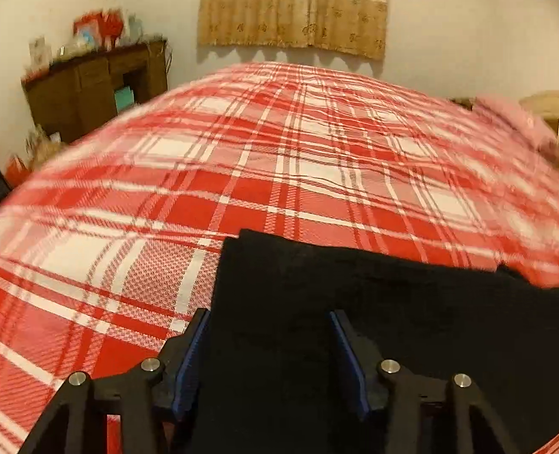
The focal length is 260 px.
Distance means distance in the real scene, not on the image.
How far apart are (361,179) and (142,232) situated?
21.6 cm

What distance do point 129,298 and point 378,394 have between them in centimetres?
12.2

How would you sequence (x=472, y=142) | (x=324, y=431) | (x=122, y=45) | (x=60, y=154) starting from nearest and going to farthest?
(x=324, y=431) < (x=60, y=154) < (x=472, y=142) < (x=122, y=45)

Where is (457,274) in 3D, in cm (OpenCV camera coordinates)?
(12.0, 2.9, 14.3)

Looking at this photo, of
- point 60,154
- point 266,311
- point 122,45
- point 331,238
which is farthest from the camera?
point 122,45

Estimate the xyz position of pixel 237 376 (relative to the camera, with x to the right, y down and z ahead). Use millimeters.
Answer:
(-16, 60, 92)

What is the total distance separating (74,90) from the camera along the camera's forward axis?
38.44 inches

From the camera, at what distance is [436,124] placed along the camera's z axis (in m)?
0.572

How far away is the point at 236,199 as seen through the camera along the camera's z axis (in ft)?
0.654

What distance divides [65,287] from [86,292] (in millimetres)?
17

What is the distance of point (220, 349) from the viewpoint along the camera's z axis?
0.324 ft

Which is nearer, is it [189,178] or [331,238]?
[331,238]

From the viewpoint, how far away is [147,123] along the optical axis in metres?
0.304

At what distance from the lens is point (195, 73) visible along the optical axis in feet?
6.394

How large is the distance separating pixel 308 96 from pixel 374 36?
1.779m

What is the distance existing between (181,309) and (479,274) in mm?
200

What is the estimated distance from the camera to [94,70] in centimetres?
104.0

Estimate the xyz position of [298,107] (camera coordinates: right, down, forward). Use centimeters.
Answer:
(3.7, -21.8, 44.2)

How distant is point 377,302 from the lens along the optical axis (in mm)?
122

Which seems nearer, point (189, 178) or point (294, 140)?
point (189, 178)

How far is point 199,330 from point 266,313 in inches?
1.26

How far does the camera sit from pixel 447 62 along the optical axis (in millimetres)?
1580

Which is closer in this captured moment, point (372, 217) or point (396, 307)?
point (396, 307)
